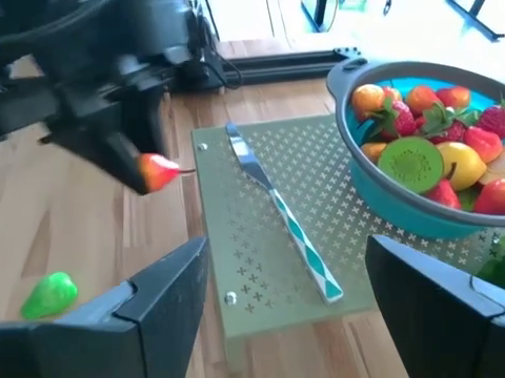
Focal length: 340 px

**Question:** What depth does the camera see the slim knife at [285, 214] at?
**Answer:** Estimated at 30.9 centimetres.

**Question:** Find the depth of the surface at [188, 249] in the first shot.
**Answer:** Roughly 9.4 centimetres from the viewpoint.

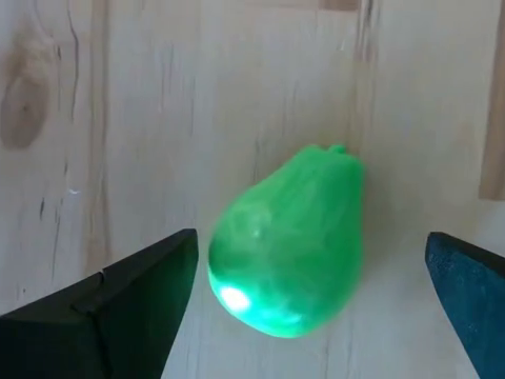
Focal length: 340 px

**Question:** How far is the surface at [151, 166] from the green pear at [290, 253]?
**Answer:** Around 5.7 centimetres, point to point.

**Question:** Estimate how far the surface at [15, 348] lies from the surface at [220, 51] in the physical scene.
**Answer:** Estimated: 9.5 centimetres.

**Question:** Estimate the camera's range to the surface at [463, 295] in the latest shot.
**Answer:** I'd say 8.3 centimetres.

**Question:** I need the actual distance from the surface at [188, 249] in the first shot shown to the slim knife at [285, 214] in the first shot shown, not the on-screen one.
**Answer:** approx 22.1 centimetres

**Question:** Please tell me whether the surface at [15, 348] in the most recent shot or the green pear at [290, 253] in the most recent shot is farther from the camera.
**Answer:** the green pear at [290, 253] in the most recent shot

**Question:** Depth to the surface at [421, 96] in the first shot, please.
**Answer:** Looks like 32.0 centimetres.

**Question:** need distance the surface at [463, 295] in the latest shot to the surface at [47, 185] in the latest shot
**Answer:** That's roughly 13.4 centimetres.

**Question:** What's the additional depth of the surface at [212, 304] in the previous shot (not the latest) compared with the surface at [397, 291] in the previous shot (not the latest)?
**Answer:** The surface at [212, 304] in the previous shot (not the latest) is farther by 33.0 centimetres.

